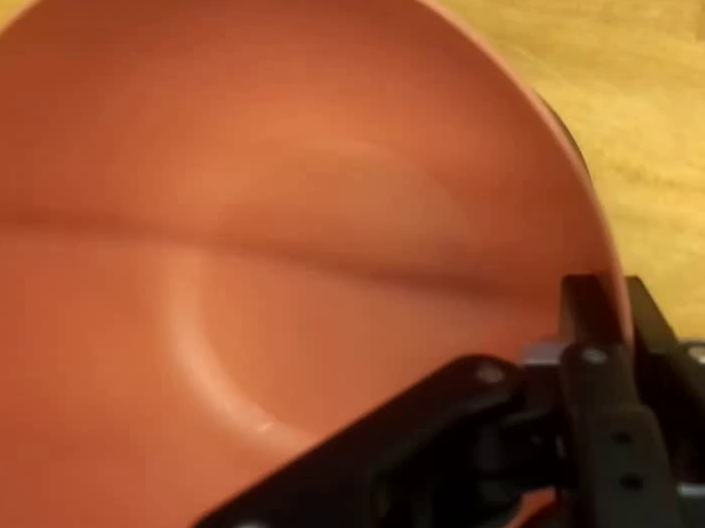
the spot at pixel <334, 468> depth (millimeters): 99
more distant of the spot at pixel <101, 428> / the spot at pixel <669, 364>: spot at pixel <101, 428>
the pink bowl @ <227, 134> → the spot at pixel <669, 364> length (millimeters): 136
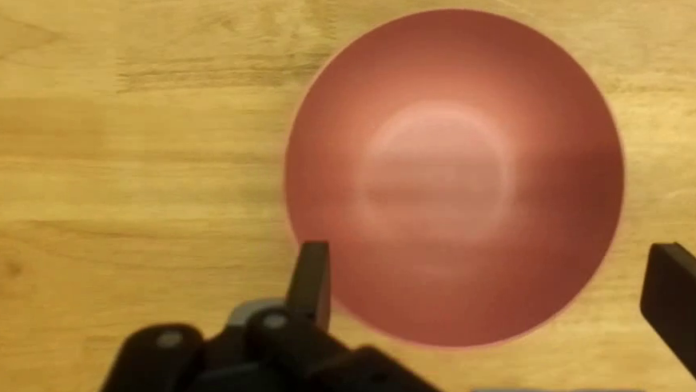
the spot at pixel <503, 61> depth (millimeters): 325
more distant of the spot at pixel <477, 28> / the pink bowl @ <451, 175>: pink bowl @ <451, 175>
the spot at pixel <477, 28> → the pink bowl @ <451, 175> length (millimeters): 94
